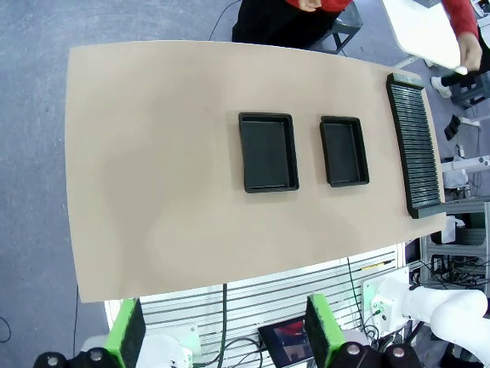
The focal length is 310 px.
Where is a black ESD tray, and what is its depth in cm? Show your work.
Position in the image: (267, 136)
Edges: (265, 113), (272, 191)
Size in the image = √((272 − 265)² + (191 − 113)²) = 78 px
Actual size ≈ 18.9 cm
Distance = focal length × actual size ÷ size in the image = 310 × 18.9 ÷ 78 = 75.1 cm
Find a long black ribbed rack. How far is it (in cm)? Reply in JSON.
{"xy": [424, 204], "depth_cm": 86.6}
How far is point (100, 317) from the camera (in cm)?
141.1
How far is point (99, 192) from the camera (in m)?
0.620
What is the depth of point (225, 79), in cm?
71.0
